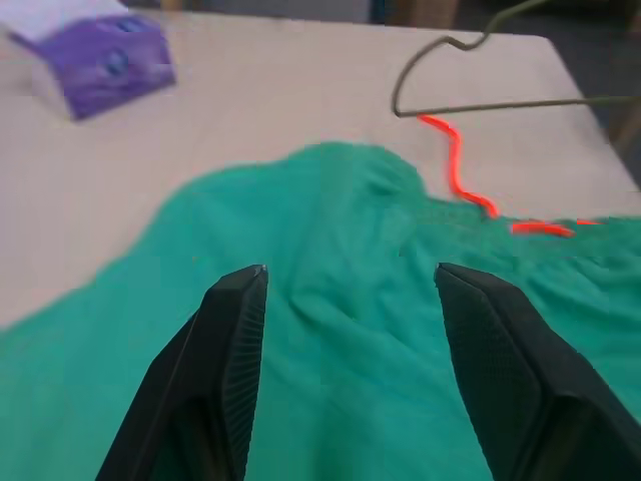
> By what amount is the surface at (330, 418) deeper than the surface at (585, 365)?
Approximately 11.8 centimetres
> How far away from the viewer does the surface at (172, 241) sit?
Approximately 23.0 centimetres
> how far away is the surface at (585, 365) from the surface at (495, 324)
Approximately 1.5 centimetres
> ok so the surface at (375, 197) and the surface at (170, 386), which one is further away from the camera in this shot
The surface at (375, 197)
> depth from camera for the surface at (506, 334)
Approximately 6.7 centimetres
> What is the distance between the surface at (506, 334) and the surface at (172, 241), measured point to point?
Approximately 20.2 centimetres
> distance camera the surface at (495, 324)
Approximately 7.1 centimetres
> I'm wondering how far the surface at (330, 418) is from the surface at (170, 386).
Approximately 13.5 centimetres
